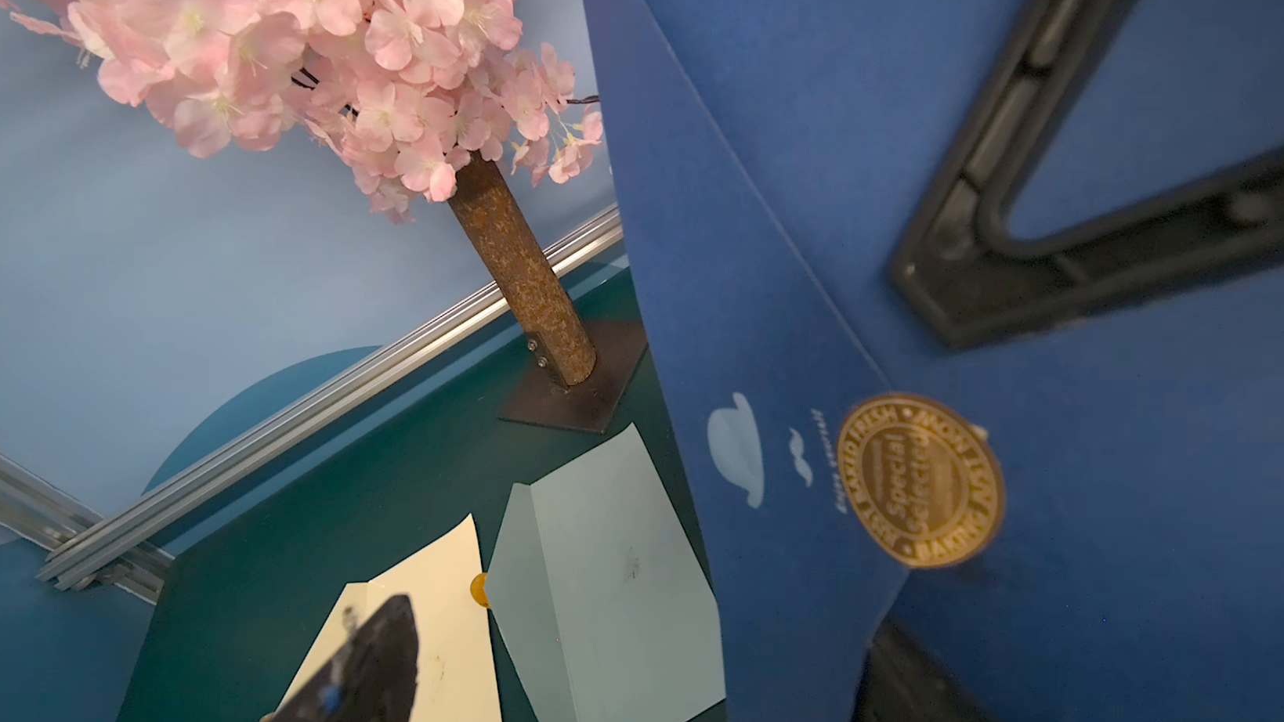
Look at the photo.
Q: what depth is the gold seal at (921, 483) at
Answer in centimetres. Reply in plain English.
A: The estimated depth of the gold seal at (921, 483) from the camera is 7.1 centimetres.
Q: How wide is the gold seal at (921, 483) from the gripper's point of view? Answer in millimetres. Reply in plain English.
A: The estimated width of the gold seal at (921, 483) is 20 millimetres.
